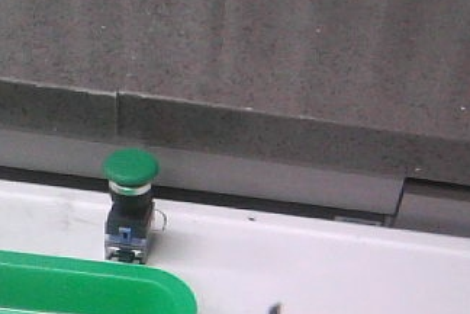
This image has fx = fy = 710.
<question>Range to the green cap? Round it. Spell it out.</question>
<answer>forty-eight centimetres</answer>
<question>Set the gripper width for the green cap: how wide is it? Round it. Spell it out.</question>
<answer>four centimetres</answer>
